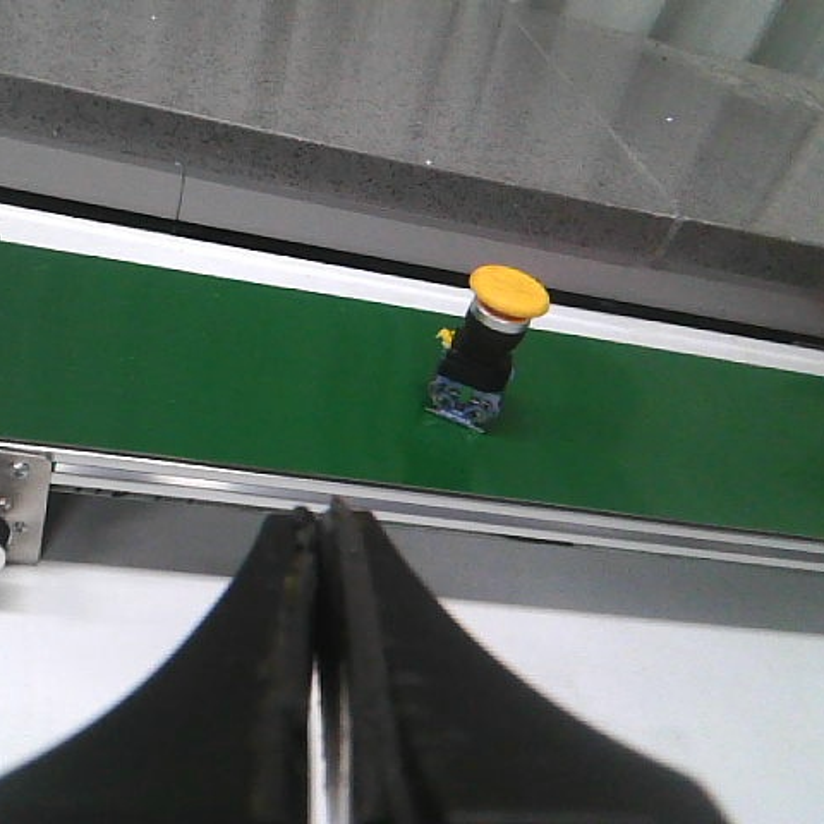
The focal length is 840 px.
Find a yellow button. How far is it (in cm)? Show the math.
Location: (505, 290)
Edge pixels: (471, 279), (548, 305)
Size in the image = sqrt((548 - 471)^2 + (305 - 279)^2) = 81 px
Real size ≈ 3.7 cm
Depth = focal length * real size / size in the image = 840 * 3.7 / 81 = 38.4 cm
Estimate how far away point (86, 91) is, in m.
0.566
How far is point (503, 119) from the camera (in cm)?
73.9
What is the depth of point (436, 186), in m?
0.622
